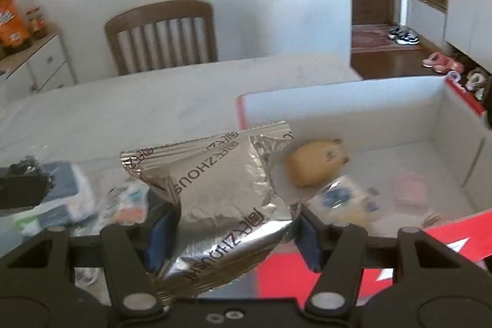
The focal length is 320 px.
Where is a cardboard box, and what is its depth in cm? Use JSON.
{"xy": [421, 125], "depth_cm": 39.4}
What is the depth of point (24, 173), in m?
0.148
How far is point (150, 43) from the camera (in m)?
1.293
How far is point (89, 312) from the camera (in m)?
0.048
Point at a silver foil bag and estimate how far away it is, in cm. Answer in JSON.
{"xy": [233, 218], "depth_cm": 11.7}
